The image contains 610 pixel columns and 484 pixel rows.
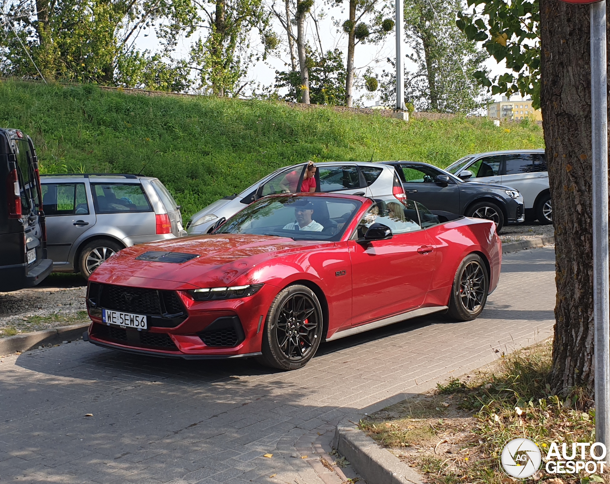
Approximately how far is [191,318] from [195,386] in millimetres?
565

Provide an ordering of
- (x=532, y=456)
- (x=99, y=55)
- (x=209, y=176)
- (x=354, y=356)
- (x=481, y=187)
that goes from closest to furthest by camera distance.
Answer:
(x=532, y=456) < (x=354, y=356) < (x=481, y=187) < (x=209, y=176) < (x=99, y=55)

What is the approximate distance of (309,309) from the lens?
6.07 m

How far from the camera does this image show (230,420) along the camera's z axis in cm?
478

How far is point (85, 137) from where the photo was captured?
20891mm

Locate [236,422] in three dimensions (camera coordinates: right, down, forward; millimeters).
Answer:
(-481, 1264, 4750)

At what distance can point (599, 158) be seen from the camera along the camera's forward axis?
10.7ft

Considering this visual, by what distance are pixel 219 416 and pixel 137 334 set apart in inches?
53.8

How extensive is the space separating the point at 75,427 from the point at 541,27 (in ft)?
13.5

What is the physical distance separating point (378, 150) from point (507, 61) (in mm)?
19751

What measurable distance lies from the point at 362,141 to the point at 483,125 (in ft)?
34.7

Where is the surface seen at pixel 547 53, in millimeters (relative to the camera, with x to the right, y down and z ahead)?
(1532, -1187, 4273)

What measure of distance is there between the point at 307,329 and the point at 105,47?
30.6 meters

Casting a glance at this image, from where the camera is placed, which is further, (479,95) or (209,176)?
(479,95)

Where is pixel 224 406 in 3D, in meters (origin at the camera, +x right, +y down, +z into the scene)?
(-0.60, 1.23, 5.07)

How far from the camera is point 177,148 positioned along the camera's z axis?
72.3 ft

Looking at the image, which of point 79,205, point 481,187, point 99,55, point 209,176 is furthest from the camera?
point 99,55

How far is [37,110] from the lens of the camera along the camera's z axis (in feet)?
71.2

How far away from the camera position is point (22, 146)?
8.95 metres

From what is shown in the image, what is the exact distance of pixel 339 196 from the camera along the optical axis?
7277 mm

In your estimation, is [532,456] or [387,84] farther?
[387,84]

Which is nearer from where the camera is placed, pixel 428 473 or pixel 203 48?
pixel 428 473

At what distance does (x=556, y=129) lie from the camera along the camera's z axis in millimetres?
4207
